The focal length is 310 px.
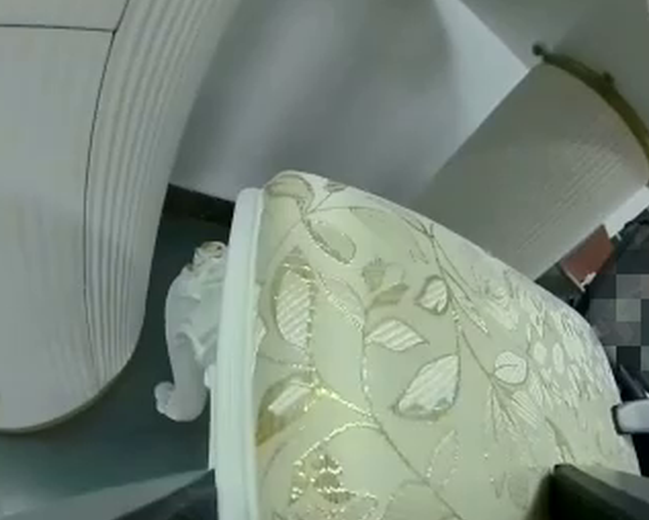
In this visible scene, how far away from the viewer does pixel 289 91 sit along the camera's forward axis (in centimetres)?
61.3

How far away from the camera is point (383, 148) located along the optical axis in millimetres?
704

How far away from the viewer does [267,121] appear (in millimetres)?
647

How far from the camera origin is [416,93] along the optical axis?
617 mm

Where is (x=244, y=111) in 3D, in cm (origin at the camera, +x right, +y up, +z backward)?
(-16.7, 30.2, -62.9)

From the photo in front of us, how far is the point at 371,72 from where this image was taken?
1.948 feet

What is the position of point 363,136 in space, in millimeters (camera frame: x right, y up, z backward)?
(78, 275, -675)

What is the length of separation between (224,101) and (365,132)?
29.5cm

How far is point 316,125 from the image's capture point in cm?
65.8

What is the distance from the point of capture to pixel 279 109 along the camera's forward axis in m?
0.634

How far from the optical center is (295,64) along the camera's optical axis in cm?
57.9

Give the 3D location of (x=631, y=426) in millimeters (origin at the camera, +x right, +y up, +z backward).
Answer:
(216, -113, -130)

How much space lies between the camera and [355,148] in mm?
695
